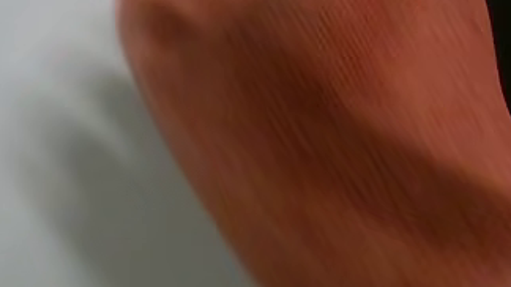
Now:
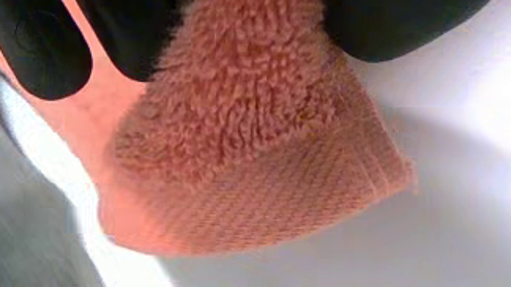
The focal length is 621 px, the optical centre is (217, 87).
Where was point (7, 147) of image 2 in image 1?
out of view
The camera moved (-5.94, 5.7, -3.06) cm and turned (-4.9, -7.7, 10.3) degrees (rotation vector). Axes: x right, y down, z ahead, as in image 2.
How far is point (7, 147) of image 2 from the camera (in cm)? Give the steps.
In image 1: out of view, so can't triangulate
Estimated depth ≈ 26.7 cm
